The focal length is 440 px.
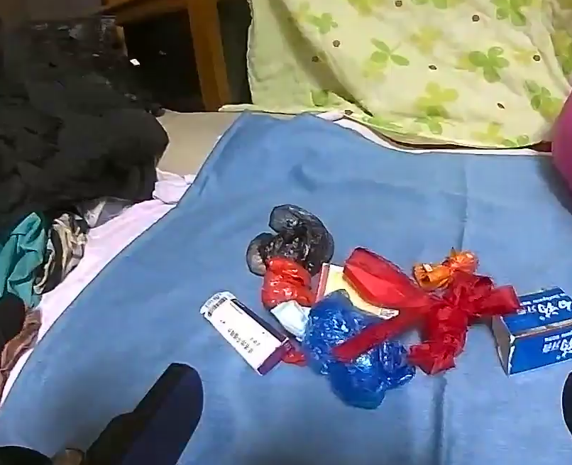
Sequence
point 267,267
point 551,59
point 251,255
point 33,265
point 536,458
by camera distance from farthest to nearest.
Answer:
point 551,59, point 33,265, point 251,255, point 267,267, point 536,458

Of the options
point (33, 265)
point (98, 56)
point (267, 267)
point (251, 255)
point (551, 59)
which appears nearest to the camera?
point (267, 267)

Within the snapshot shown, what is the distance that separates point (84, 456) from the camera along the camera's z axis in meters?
0.073

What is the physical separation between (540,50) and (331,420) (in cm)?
94.9

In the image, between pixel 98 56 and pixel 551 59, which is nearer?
pixel 551 59

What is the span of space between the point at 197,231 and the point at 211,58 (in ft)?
2.089

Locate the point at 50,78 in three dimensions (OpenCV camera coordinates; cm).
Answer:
(-46.8, -28.7, 71.2)

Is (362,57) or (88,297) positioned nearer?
(88,297)

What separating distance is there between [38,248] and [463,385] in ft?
2.205

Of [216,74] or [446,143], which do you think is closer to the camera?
[446,143]

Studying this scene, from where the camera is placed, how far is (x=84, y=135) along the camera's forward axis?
2.433 feet

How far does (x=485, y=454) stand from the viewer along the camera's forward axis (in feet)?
0.927

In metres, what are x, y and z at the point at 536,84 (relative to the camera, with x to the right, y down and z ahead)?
(0.557, -0.347, 0.833)

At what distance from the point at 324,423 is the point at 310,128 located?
0.623m

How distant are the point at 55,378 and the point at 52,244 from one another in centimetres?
29.7

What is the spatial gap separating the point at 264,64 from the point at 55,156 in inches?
27.86

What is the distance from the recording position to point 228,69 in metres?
1.186

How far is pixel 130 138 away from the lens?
0.836 metres

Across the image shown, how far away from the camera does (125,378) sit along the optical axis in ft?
1.448

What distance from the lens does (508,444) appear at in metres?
0.284

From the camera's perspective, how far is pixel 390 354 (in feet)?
1.095

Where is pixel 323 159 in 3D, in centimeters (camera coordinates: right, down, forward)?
(7.0, -13.7, 80.9)

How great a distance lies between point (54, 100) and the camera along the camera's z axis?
708 mm
